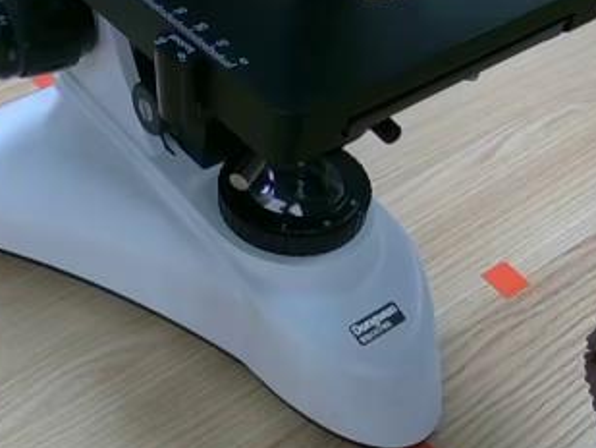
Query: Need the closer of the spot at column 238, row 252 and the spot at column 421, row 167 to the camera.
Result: the spot at column 238, row 252
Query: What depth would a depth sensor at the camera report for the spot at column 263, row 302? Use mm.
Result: 317 mm
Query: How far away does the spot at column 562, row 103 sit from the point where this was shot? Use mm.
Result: 549 mm
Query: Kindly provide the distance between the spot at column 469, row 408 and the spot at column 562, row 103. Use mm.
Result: 268 mm
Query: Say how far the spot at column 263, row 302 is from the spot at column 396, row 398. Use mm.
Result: 70 mm
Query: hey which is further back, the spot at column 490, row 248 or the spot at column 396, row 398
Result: the spot at column 490, row 248
